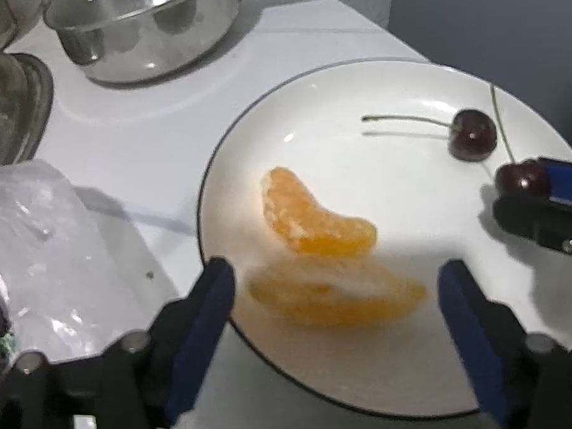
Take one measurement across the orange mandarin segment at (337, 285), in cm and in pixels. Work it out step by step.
True size ≈ 2.5 cm
Edges: (336, 326), (338, 258)
Apparent size = √((338 − 336)² + (326 − 258)²) = 68 px
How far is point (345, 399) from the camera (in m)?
0.11
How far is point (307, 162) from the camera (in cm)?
19.7
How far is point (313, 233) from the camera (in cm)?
15.4
